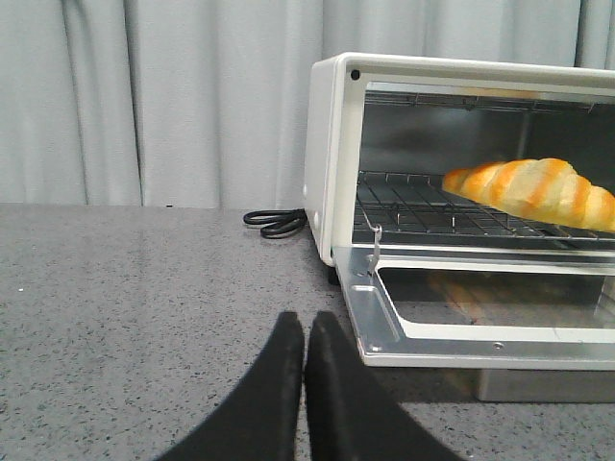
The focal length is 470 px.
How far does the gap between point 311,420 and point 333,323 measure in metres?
0.020

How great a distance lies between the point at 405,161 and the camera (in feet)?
2.105

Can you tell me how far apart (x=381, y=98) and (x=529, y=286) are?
0.231 m

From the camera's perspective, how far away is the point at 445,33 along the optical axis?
677 mm

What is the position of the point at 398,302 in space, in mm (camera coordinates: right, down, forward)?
(78, 79, 411)

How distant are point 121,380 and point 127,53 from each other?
1.532 feet

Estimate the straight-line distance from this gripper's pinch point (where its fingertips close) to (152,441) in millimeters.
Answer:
174

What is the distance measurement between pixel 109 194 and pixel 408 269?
45.3 cm

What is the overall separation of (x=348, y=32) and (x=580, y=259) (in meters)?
0.427

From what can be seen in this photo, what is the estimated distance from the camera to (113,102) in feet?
2.047

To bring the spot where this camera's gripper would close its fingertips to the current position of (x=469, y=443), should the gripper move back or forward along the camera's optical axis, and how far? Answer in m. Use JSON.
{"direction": "forward", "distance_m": 0.140}

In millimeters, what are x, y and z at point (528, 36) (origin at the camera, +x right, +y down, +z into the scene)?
(321, -256, 698)

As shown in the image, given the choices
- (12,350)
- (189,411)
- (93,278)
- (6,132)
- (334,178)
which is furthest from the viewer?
(6,132)

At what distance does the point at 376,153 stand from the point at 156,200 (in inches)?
12.31

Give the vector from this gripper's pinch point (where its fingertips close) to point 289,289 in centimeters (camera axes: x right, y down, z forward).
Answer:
(-1.6, 3.8, 31.2)

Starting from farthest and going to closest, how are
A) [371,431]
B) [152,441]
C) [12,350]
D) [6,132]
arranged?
[6,132] → [12,350] → [152,441] → [371,431]

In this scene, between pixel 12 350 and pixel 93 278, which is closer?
pixel 12 350

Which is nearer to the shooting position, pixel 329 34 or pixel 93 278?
pixel 93 278

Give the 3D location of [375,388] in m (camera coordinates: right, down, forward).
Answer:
(0.011, 0.029, 0.079)

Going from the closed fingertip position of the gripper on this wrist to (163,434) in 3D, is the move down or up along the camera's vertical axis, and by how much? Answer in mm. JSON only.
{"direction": "down", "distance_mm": 84}

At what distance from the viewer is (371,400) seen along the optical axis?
0.075 m

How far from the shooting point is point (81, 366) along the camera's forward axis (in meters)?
0.302

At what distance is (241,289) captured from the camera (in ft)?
1.388

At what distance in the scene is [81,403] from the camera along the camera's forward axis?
0.269 meters

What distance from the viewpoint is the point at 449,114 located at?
614mm

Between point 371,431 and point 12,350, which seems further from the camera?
point 12,350

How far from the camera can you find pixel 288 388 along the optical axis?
0.078 m
